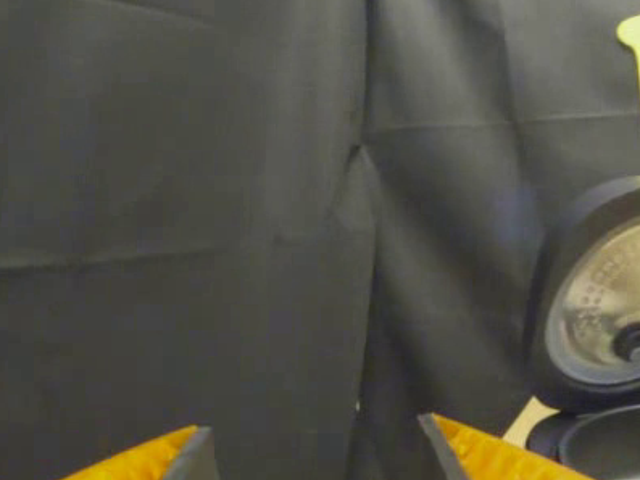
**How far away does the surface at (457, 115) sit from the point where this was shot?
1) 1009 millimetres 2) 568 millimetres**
1)

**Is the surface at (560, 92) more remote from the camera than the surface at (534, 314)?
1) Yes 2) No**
1)

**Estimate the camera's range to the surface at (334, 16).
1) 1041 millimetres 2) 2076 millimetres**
1)

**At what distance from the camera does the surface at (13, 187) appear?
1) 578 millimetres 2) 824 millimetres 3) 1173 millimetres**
1)

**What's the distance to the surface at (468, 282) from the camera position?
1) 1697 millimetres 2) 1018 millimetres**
2)

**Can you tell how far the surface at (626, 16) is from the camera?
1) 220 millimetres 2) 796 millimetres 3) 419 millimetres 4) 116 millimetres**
2)

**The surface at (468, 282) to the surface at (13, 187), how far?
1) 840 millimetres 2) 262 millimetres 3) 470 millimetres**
1)

